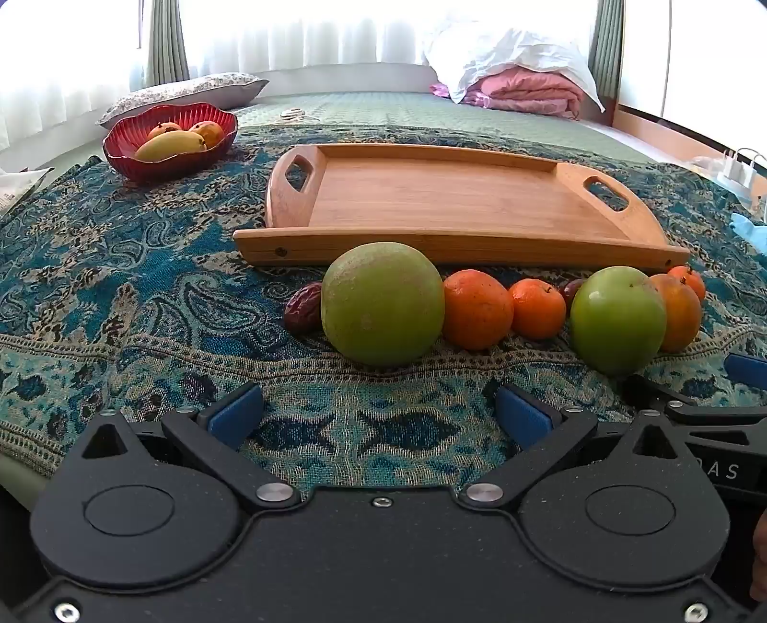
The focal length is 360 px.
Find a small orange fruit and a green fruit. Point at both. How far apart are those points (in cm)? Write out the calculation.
Small orange fruit: at (478, 305), depth ≈ 16.3 cm
Green fruit: at (382, 293), depth ≈ 14.2 cm
Gap in the image plane ≈ 4.5 cm
Depth gap = 16.3 − 14.2 = 2.1 cm
Total distance = √(gap in the image plane² + depth gap²) = √(4.5² + 2.1²) = 5.0 cm
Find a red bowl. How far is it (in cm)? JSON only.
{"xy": [129, 132], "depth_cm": 41.0}
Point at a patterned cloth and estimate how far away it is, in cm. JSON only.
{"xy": [132, 304], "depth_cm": 18.8}
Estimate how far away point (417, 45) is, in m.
1.348
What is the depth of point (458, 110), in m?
1.024
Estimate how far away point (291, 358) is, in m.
0.165
